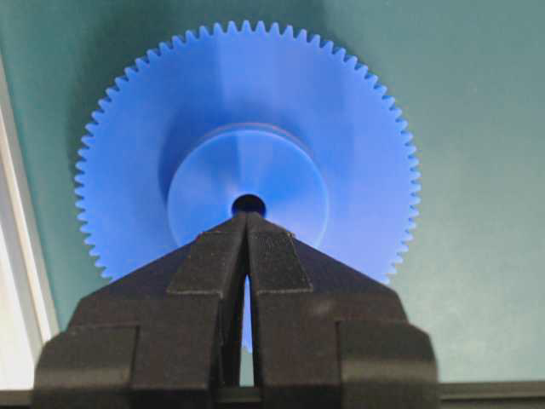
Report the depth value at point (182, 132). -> 18.9 cm
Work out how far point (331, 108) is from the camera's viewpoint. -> 18.9 cm
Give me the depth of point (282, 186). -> 18.8 cm
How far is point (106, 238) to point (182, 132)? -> 5.0 cm
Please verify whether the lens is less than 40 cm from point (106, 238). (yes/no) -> yes
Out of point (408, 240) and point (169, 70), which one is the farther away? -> point (408, 240)
